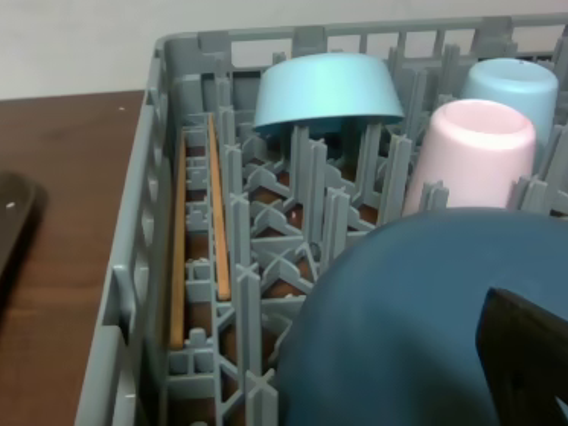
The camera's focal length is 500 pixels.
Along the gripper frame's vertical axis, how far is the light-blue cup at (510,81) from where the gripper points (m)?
0.022 metres down
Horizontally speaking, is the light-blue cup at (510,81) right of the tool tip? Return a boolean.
True
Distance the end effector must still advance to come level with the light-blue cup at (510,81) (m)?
Approx. 0.250 metres
